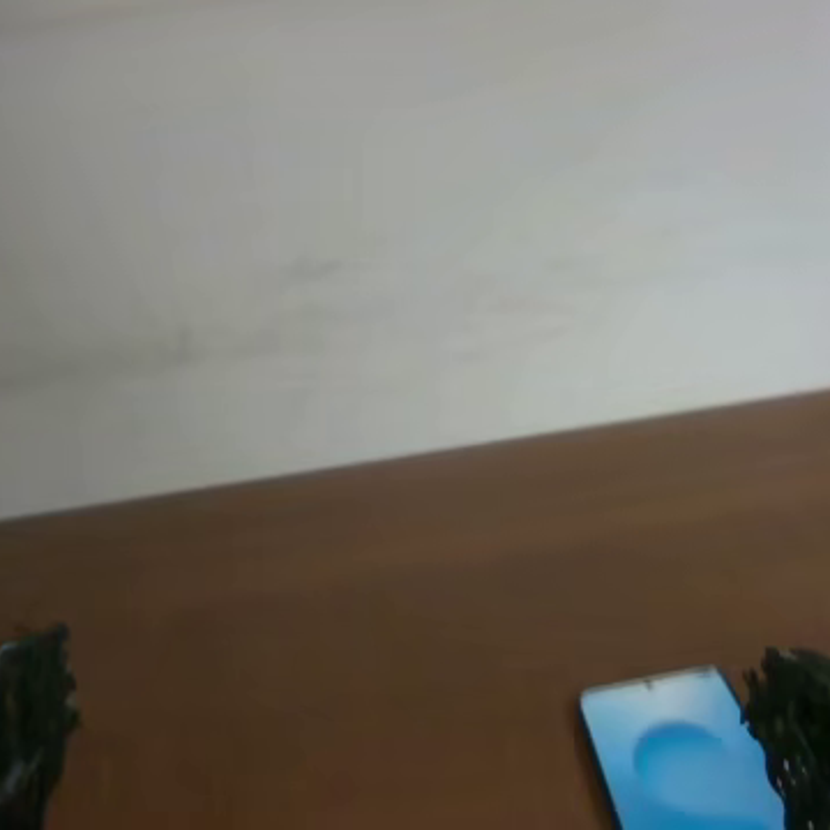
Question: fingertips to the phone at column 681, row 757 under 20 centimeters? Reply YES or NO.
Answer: NO

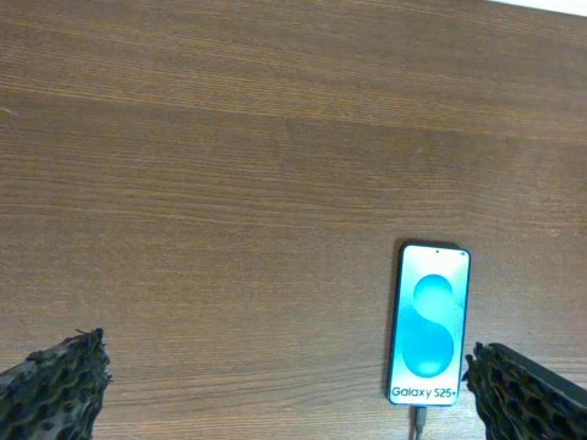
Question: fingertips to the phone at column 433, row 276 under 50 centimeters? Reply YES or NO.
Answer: YES

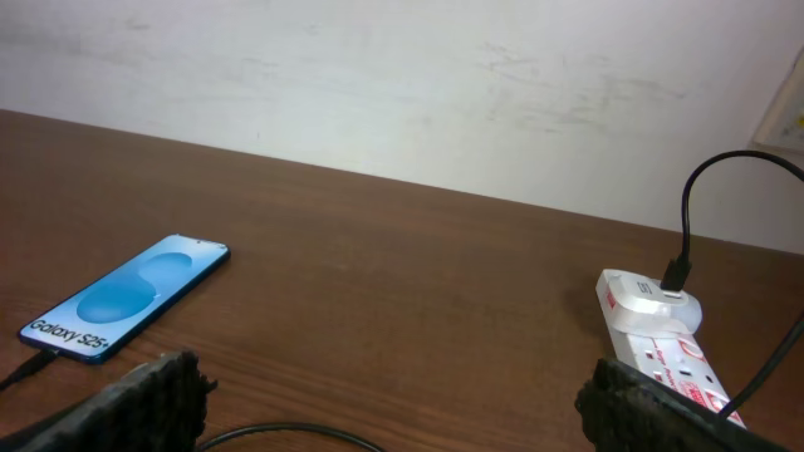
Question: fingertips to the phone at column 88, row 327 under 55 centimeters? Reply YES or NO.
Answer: YES

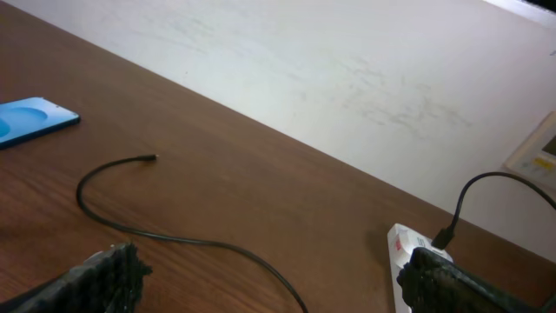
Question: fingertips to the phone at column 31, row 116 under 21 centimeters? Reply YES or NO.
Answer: NO

